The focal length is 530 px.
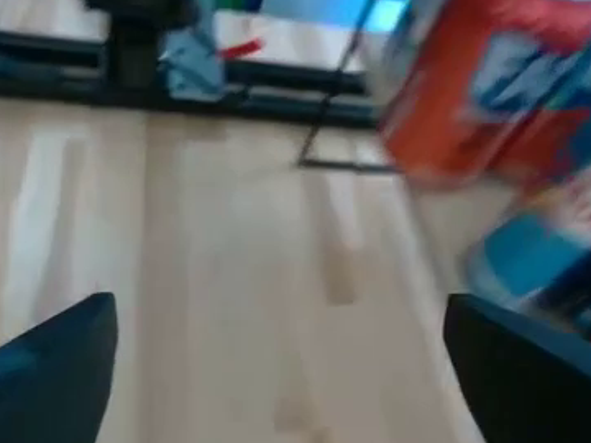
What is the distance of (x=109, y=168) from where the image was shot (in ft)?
1.451

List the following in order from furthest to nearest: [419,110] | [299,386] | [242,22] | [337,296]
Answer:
[242,22]
[337,296]
[299,386]
[419,110]

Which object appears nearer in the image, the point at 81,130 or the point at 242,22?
the point at 81,130

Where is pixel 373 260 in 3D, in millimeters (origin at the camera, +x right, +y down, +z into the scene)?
(65, 33, 464)

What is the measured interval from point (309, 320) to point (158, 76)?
0.261 meters

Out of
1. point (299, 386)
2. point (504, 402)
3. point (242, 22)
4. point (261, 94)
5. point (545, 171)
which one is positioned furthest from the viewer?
point (242, 22)

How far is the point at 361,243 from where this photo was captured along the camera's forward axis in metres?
0.472

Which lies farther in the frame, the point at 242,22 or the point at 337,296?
the point at 242,22

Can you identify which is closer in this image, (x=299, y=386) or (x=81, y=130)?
(x=299, y=386)

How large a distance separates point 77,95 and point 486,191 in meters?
0.354

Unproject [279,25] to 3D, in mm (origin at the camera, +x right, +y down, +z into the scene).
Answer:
(-20, -235, 642)

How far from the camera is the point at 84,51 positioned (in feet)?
1.606

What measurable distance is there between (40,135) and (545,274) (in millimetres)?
397

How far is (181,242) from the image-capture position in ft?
1.375

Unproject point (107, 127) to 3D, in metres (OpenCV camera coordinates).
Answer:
(-0.171, -0.086, 0.469)

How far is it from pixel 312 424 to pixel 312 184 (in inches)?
8.61

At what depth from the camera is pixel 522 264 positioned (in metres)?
0.247

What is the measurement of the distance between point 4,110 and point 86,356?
17.37 inches

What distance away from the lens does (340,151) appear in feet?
1.754

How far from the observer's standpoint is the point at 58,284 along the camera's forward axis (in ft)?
1.200

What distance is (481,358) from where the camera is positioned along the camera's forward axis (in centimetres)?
9.7

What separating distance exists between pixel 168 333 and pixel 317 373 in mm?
111

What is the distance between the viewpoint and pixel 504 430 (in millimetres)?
91
